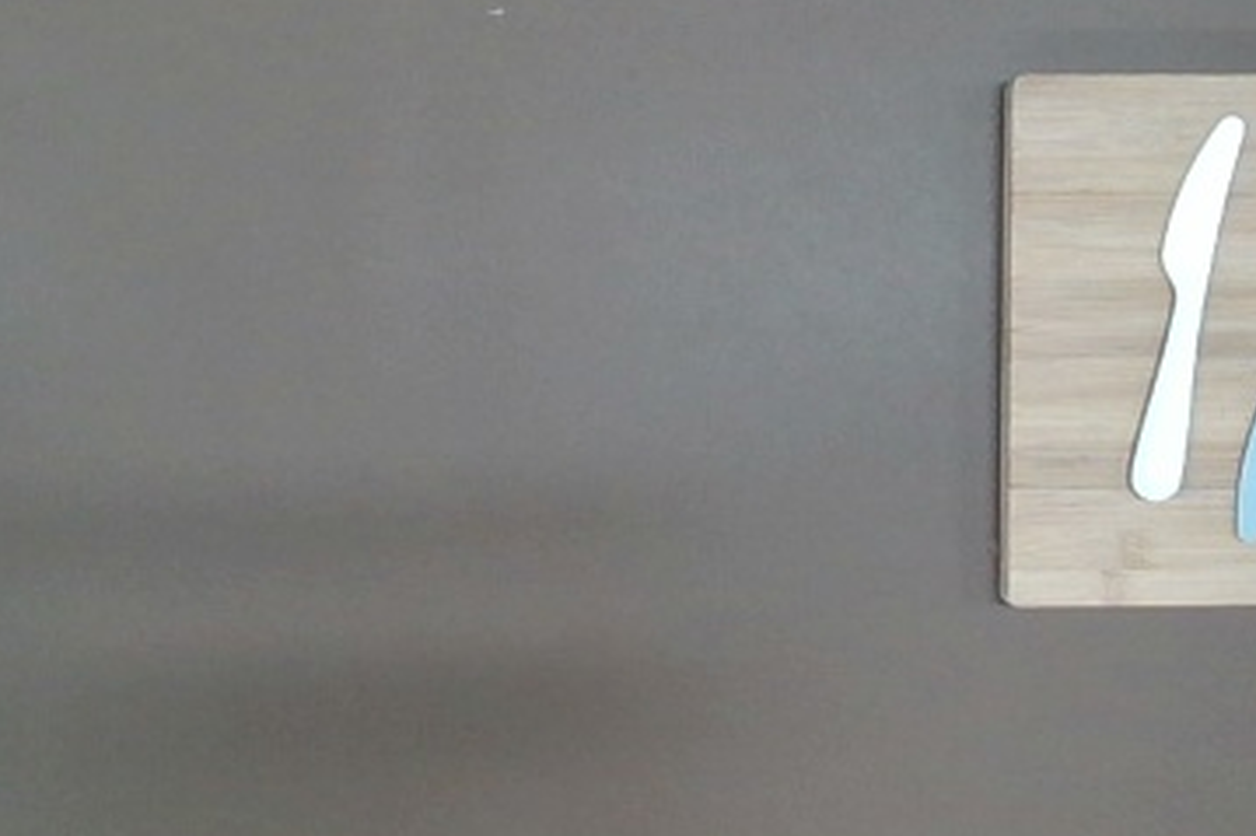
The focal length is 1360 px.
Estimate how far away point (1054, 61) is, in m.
0.609
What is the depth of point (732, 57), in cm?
60.7
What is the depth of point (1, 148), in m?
0.605
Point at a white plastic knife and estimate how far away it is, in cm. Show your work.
Location: (1191, 229)
Opposite edges: (1148, 499), (1214, 127)
Apparent span = √((1214 − 1148)² + (499 − 127)²) = 378 px
Real span ≈ 16.8 cm
Depth = focal length × real span / apparent span = 1360 × 16.8 / 378 = 60.4 cm
